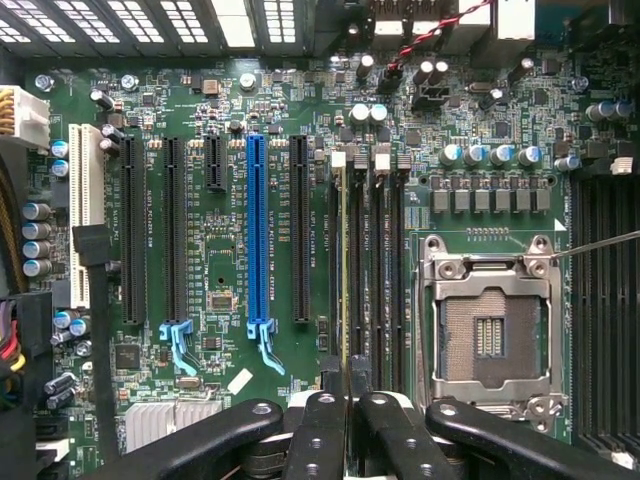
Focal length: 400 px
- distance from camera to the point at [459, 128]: 20.0 cm
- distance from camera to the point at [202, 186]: 19.7 cm
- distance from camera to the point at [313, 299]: 19.8 cm
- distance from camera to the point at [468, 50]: 19.6 cm
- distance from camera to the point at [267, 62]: 19.8 cm
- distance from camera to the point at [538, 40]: 19.9 cm
